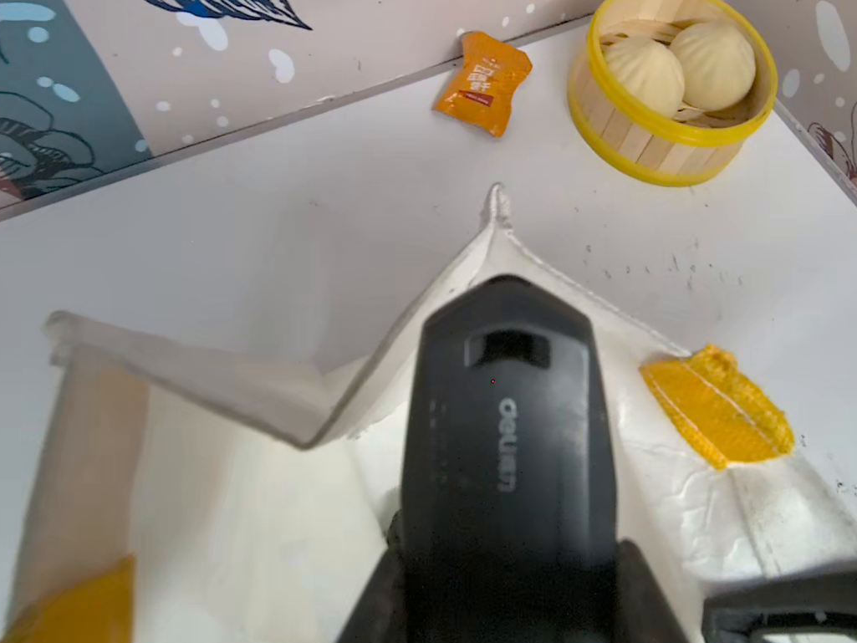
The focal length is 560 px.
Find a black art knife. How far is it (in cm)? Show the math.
Location: (504, 445)
Edges: (401, 518), (614, 518)
Size in pixels = 614 - 401 = 213 px
Physical size ≈ 3.1 cm
Distance from the camera = focal length * physical size / size in pixels = 560 * 3.1 / 213 = 8.2 cm
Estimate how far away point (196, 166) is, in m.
0.42
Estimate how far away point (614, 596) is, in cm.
8.1
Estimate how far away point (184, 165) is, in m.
0.42
